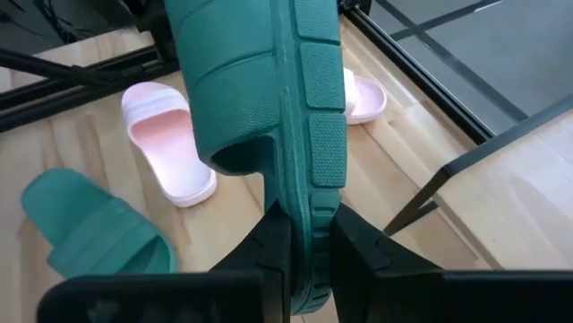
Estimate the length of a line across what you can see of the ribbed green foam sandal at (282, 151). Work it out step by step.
Physical span ≈ 5.2 cm
Edge pixels: (202, 160), (347, 145)
Span in the image = sqrt((347 - 202)^2 + (160 - 145)^2) = 146 px
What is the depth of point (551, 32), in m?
1.908
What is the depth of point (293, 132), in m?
0.089
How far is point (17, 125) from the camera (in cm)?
49.8
